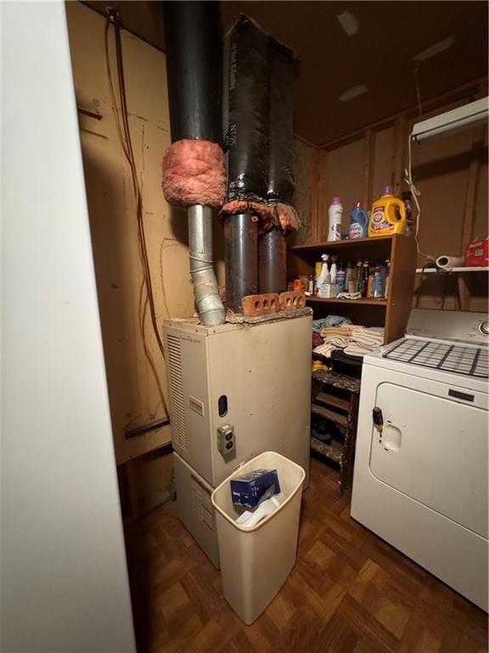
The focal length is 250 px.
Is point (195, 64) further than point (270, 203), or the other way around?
point (270, 203)

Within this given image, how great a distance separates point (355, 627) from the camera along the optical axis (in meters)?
0.95

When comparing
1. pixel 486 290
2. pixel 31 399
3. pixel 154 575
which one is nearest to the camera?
pixel 31 399

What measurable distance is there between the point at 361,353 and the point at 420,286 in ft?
2.18

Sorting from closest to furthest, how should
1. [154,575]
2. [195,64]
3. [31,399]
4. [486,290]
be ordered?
[31,399] < [195,64] < [154,575] < [486,290]

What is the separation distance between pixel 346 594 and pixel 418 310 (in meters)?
1.49

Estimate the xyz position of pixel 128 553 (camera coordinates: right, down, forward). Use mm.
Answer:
(-591, 1154, 1254)

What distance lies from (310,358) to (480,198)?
53.9 inches

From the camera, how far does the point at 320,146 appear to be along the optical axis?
203cm

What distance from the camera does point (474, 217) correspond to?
1.46 m

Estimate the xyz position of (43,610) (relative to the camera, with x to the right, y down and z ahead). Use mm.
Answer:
(-416, 586, 509)

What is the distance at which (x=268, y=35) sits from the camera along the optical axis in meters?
1.08

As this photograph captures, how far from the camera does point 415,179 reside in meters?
1.64

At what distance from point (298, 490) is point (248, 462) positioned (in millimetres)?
243

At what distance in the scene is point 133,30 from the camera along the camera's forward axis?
1112 mm

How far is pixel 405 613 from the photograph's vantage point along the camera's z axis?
99 cm

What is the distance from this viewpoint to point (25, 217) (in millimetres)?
438

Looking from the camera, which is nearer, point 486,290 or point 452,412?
point 452,412

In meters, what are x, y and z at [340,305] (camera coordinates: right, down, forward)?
(0.80, -0.17, 2.04)

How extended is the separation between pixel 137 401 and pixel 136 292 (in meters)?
0.58

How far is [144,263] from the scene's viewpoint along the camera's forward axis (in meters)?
1.26

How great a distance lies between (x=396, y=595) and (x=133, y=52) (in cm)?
268
